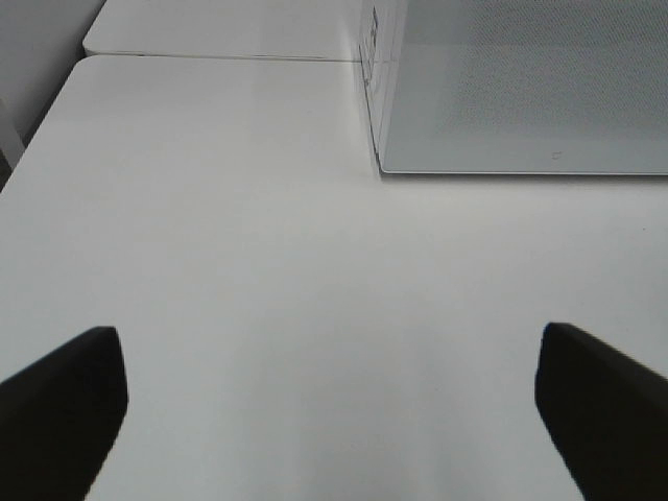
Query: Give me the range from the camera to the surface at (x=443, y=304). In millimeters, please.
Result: around 422 mm
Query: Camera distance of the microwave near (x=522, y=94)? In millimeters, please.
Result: around 449 mm
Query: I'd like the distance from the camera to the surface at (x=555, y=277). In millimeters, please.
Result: around 442 mm
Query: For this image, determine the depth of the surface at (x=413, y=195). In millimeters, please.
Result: around 506 mm
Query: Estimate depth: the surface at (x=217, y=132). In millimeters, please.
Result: around 571 mm
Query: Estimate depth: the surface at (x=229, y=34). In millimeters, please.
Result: around 717 mm
